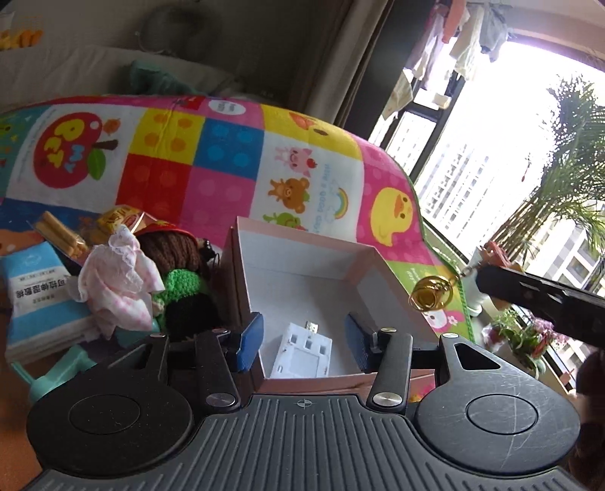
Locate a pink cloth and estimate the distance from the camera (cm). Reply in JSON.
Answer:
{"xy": [121, 280], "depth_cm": 16.4}

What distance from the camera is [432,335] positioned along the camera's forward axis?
0.267 m

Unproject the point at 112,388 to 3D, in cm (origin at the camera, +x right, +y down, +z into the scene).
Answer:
(-5.2, 3.7, 5.6)

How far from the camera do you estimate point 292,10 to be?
89.9 centimetres

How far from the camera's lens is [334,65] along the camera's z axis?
2.308 feet

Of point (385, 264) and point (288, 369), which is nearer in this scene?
point (288, 369)

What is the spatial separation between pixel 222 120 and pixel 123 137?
16.1 centimetres

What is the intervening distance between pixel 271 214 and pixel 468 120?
2671 millimetres

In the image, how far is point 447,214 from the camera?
243.6cm

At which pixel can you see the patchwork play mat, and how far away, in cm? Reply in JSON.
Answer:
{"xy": [227, 151], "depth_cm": 39.7}

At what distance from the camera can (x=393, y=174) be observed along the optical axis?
55.7cm

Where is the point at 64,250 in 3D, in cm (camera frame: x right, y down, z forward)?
(-21.7, 0.0, 18.8)

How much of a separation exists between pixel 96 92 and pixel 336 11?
840 mm

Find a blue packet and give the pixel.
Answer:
(38, 287)

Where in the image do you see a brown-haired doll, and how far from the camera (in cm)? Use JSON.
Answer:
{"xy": [178, 257], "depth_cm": 22.9}

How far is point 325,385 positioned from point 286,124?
1.453 feet

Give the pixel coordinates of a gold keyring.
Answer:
(431, 293)

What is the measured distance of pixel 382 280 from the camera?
14.05 inches

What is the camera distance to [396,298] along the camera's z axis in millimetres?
328

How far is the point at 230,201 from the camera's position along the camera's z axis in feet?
1.314

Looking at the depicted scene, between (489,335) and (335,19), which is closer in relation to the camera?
(335,19)

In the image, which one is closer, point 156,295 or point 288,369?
point 156,295
